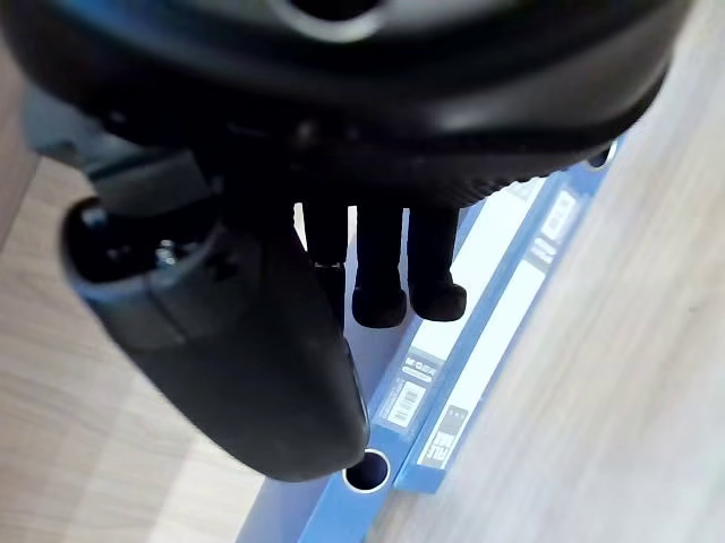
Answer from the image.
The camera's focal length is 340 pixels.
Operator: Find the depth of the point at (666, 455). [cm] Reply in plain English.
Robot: Estimated at 11.8 cm.
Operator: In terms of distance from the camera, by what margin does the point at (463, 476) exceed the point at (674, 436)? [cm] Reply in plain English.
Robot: Around 7.8 cm deeper.
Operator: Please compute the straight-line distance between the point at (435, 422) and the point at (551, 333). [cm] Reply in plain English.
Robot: My estimate is 8.0 cm.
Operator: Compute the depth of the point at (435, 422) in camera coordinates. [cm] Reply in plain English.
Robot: Roughly 19.2 cm.
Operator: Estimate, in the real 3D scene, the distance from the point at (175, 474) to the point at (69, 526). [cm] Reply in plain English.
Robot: 14.5 cm
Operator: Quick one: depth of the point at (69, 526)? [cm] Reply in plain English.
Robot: That's 39.6 cm.
